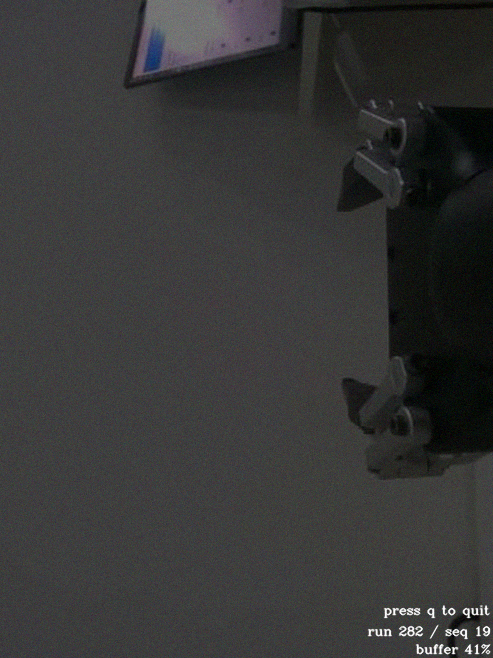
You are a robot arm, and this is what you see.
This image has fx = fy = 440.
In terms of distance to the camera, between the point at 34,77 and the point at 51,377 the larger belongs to the point at 34,77.
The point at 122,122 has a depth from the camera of 0.65 meters.
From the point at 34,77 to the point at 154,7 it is 0.22 meters.
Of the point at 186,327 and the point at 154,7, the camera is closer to the point at 186,327.
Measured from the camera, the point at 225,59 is 0.58 meters away.
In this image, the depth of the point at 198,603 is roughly 0.49 meters.
